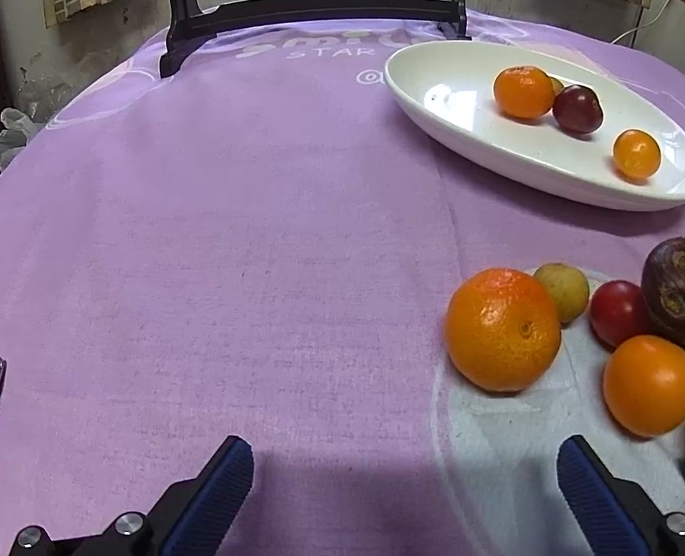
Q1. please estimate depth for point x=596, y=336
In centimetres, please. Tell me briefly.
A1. Roughly 14.6 centimetres.

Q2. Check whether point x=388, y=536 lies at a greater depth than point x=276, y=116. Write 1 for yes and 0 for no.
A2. 0

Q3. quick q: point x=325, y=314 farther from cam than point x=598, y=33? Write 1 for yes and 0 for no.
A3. 0

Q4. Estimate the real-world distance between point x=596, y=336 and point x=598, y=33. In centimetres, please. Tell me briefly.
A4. It comes to 119.0 centimetres.

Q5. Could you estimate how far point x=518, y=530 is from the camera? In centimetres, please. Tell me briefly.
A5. Roughly 10.0 centimetres.

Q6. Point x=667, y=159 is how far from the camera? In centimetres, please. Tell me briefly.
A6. 23.3 centimetres or so.

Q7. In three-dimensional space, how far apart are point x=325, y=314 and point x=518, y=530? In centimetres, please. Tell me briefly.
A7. ~10.9 centimetres

